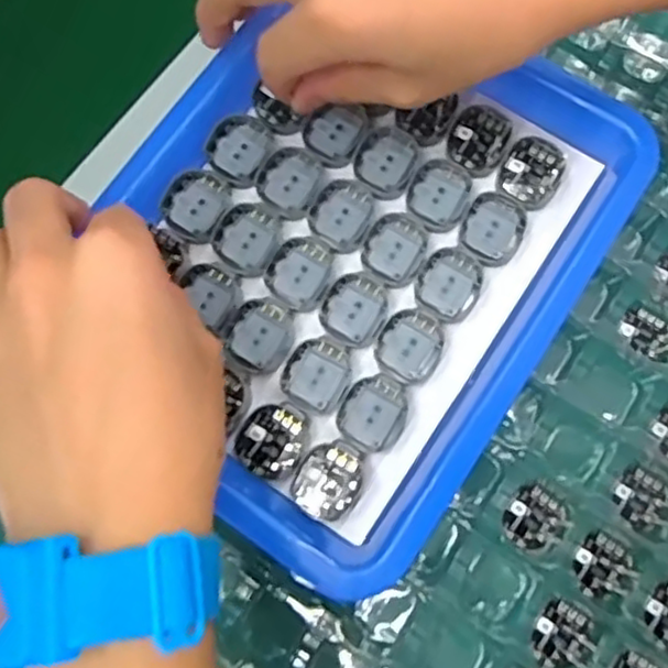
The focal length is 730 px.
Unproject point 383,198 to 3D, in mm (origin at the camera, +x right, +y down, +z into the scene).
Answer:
(21, -56, 296)

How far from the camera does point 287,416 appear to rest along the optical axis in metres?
0.279

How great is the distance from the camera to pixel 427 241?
0.290 meters

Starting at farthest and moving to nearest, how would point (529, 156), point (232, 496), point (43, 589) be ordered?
1. point (529, 156)
2. point (232, 496)
3. point (43, 589)

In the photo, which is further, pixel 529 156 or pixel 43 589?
pixel 529 156

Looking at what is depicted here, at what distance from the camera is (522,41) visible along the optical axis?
8.79 inches

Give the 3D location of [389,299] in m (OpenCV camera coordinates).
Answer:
(0.022, -0.014, 0.286)

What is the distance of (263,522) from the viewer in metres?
0.260

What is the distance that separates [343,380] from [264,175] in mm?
90

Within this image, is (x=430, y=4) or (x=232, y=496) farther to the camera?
(x=232, y=496)

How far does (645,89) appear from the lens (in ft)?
1.067

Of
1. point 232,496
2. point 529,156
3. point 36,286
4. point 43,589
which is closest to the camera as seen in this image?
point 43,589

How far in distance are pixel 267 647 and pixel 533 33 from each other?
248mm

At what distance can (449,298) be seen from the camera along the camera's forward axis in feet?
0.935

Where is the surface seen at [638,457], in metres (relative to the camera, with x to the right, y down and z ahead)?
(0.126, 0.050, 0.296)

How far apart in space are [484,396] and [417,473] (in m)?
0.039

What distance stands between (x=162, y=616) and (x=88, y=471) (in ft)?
0.128

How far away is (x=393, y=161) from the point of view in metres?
0.298

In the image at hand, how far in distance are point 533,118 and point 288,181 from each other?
4.20 inches

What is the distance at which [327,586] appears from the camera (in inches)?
10.03

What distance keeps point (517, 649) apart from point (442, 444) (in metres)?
0.086

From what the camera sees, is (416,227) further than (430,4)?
Yes

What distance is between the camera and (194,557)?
18.3cm
